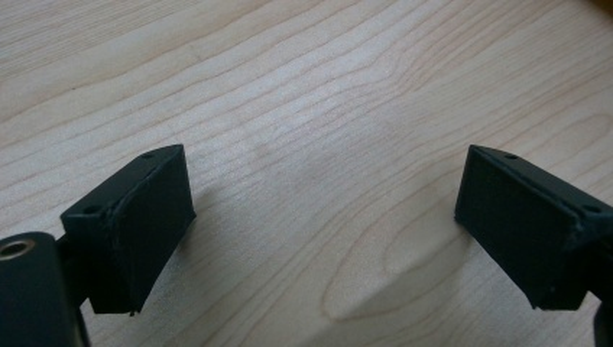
<question>Would you say pixel (349, 229) or pixel (382, 86) is farther from the camera?</question>
<answer>pixel (382, 86)</answer>
<question>Looking at this photo, what's the depth of pixel (341, 297) (cm)? Number only.</question>
<answer>9.6</answer>
<question>What's the distance to pixel (214, 207) from the camera position (cm)? Number only.</question>
<answer>10.6</answer>
<question>What's the distance from my viewpoint to pixel (269, 23) (cm)? Number only.</question>
<answer>13.6</answer>
<question>What distance separates pixel (116, 46) from the camera (cm)? Number only.</question>
<answer>13.0</answer>
<question>Give me the depth of pixel (187, 90). In cm, please. Number only.</question>
<answer>12.3</answer>
<question>Using depth, how far is pixel (116, 46) from pixel (269, 23) (cm)? Number only.</question>
<answer>6.5</answer>
<question>What is the Euclidean distance between pixel (382, 86) and pixel (214, 207) (cm)? Number only.</question>
<answer>7.9</answer>
